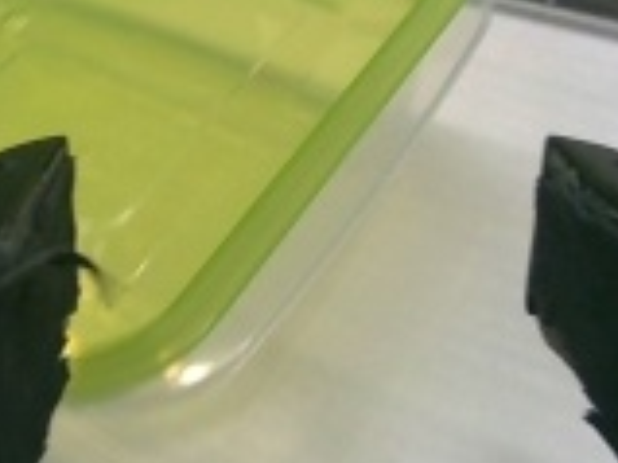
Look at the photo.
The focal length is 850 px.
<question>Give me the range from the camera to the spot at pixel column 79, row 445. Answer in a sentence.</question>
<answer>The estimated depth of the spot at pixel column 79, row 445 from the camera is 15.3cm.</answer>
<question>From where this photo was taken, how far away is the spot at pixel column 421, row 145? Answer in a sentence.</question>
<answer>The estimated depth of the spot at pixel column 421, row 145 from the camera is 18.5cm.</answer>
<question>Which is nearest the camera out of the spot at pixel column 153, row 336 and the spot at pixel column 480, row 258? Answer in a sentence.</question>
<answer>Checking the spot at pixel column 153, row 336 against the spot at pixel column 480, row 258, the one with less depth is the spot at pixel column 153, row 336.</answer>
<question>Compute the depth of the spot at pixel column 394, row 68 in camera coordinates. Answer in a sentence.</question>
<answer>The spot at pixel column 394, row 68 sits 13.3cm from the camera.</answer>
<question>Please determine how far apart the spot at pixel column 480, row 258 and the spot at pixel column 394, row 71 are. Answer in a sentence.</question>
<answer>Between the spot at pixel column 480, row 258 and the spot at pixel column 394, row 71, the distance is 4.9cm.</answer>
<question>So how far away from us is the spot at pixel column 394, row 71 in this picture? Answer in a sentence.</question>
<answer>From the lens, the spot at pixel column 394, row 71 is about 13.3cm away.</answer>
